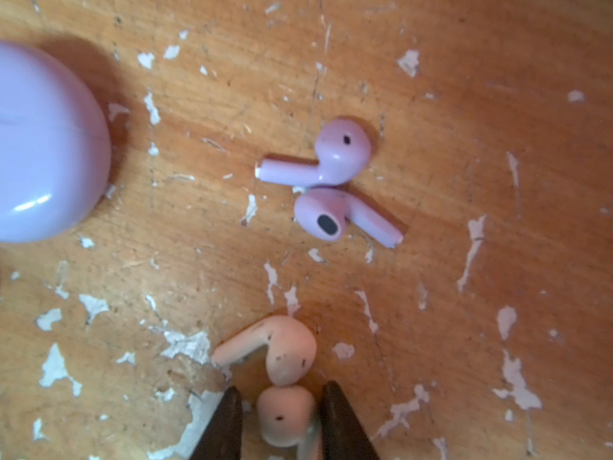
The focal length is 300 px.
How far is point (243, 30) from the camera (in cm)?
9.1
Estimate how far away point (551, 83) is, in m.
0.090
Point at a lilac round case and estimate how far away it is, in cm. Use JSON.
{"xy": [3, 133], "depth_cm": 7.5}
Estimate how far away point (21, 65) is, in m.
0.074
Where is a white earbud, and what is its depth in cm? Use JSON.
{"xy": [282, 333], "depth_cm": 8.8}
